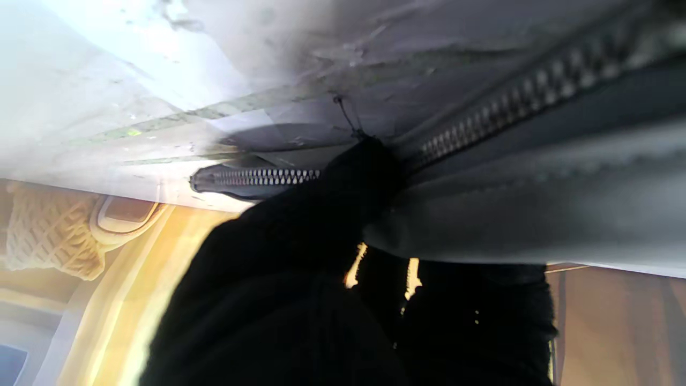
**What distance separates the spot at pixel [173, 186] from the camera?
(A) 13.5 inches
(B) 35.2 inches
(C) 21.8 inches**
A

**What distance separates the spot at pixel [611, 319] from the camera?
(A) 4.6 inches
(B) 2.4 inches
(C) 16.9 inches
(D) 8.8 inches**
C

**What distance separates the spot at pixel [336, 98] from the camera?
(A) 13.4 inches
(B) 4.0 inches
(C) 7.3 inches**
B

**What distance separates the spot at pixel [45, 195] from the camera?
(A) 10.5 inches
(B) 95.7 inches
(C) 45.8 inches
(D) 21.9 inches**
D

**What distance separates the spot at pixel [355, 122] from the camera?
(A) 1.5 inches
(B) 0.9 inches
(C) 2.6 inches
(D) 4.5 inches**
D

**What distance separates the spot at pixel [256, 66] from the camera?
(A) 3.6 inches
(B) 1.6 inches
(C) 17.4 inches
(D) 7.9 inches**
A

